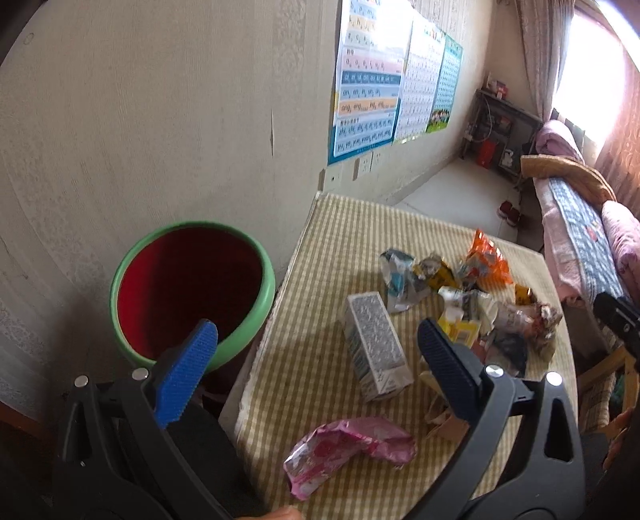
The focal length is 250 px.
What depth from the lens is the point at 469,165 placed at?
6.111ft

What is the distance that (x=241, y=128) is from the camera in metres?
0.42

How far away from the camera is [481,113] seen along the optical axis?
167.5cm

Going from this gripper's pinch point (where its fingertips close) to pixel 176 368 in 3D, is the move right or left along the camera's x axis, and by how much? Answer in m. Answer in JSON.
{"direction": "left", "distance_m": 0.050}

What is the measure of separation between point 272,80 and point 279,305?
0.42m

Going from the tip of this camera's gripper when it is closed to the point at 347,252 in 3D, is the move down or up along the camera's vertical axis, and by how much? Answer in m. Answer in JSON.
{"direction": "up", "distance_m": 0.033}

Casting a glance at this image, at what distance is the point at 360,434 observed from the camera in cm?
16.8

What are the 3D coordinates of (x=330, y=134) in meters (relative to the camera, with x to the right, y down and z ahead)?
(0.032, -0.321, 0.623)

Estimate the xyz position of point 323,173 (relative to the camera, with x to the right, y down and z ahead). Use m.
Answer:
(0.015, -0.229, 0.698)

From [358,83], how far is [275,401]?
2.423 ft

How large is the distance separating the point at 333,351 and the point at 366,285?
0.353ft

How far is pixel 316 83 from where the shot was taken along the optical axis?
479 millimetres

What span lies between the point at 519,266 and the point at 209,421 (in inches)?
22.29

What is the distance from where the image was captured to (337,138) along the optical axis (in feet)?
2.14

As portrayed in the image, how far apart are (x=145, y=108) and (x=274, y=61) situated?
10.24 inches

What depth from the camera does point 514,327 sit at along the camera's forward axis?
9.96 inches

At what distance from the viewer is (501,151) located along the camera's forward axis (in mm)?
1747

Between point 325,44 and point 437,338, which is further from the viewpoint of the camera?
point 325,44

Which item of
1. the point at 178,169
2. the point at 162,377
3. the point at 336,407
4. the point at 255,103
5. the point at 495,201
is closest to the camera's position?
the point at 162,377

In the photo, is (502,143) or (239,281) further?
(502,143)

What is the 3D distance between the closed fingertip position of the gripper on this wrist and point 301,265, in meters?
0.22

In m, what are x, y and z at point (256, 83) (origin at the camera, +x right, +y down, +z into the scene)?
(-0.119, -0.321, 0.380)

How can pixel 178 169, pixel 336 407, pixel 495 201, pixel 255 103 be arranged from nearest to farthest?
pixel 336 407, pixel 178 169, pixel 255 103, pixel 495 201

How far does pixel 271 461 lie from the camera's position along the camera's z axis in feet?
0.56

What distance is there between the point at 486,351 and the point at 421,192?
135.4 centimetres

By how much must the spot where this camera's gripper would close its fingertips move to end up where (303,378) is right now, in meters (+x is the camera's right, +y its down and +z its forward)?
(-0.016, 0.102, 0.109)

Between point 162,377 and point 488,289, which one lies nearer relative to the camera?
point 162,377
